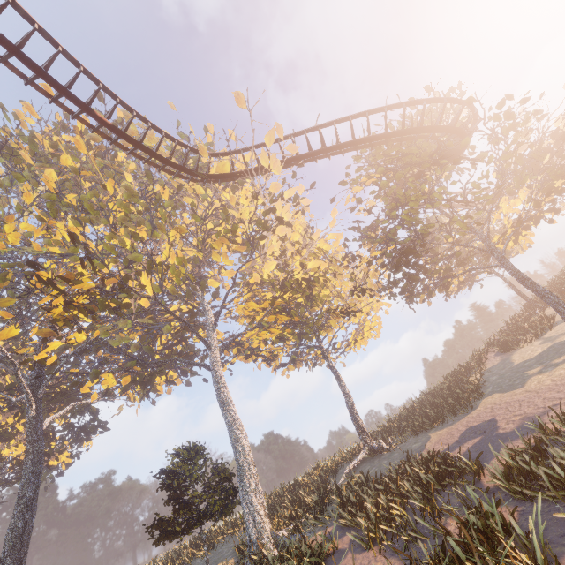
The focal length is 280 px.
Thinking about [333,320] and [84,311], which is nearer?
[84,311]

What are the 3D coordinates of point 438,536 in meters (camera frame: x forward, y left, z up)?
(8.29, -4.57, -7.45)

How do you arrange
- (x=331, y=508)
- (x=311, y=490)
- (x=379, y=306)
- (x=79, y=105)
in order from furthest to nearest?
(x=379, y=306) → (x=311, y=490) → (x=331, y=508) → (x=79, y=105)

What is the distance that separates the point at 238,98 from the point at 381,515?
821 inches

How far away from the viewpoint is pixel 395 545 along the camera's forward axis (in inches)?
359

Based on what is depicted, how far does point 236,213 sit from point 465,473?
1881 centimetres

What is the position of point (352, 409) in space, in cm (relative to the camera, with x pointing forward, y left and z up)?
(2314, -575, -1038)

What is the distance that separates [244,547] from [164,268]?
16.9m

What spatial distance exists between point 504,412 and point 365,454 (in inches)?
409

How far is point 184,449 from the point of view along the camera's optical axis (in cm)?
1558

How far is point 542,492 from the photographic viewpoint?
24.7 ft

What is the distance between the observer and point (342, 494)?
15.7 m

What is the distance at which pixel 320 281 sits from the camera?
23.4m

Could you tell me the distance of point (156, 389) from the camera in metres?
29.4

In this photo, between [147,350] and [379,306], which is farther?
[379,306]

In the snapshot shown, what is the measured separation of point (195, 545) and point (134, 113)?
28.4 m

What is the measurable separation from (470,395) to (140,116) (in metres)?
27.8

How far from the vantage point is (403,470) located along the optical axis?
13805 millimetres

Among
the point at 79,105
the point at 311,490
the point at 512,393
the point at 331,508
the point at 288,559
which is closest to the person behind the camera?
the point at 288,559

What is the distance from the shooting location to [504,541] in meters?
5.55

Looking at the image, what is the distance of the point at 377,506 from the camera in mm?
12164

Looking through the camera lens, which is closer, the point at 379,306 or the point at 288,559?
the point at 288,559

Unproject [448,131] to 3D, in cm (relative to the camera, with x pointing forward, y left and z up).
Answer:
(1535, -904, 823)
